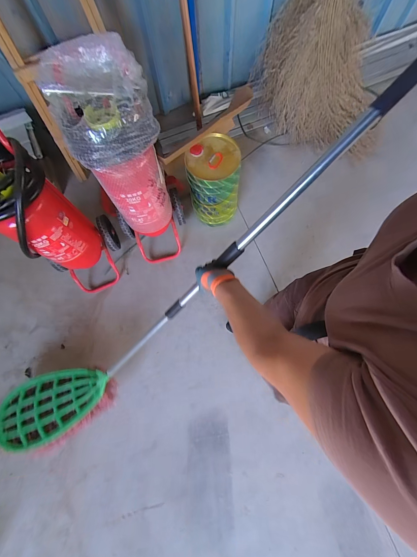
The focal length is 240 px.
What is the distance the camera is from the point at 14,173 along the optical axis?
814 millimetres

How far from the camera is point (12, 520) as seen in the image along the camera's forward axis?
1.13 meters

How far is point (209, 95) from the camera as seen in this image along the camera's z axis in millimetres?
1607

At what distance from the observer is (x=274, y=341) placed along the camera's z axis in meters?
0.35

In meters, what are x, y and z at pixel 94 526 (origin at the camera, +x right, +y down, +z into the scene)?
(-0.561, 1.215, 1.107)

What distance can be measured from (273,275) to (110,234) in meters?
0.97

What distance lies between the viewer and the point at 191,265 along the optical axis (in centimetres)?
145.2

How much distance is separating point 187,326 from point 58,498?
1064 millimetres

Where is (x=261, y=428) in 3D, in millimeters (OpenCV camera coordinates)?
(281, 801, 1227)

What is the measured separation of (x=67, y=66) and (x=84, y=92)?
0.08 m

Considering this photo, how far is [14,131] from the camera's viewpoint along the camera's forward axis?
4.288 feet

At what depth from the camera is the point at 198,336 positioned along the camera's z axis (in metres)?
1.34

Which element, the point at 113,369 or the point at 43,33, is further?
the point at 43,33

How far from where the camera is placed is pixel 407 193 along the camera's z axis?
59.12 inches

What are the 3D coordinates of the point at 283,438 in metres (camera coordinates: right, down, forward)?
(0.389, 0.839, 1.207)

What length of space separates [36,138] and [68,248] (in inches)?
31.97

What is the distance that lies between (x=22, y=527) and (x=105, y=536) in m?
0.43

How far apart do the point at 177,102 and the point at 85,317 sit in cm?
147.8

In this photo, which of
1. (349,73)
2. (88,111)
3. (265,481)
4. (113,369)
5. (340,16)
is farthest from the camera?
(349,73)

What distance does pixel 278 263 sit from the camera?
142.7 cm

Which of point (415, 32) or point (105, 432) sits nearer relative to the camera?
point (105, 432)

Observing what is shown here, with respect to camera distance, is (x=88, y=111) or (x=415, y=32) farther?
(x=415, y=32)

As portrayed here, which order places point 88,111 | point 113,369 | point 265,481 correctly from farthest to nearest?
point 265,481, point 113,369, point 88,111
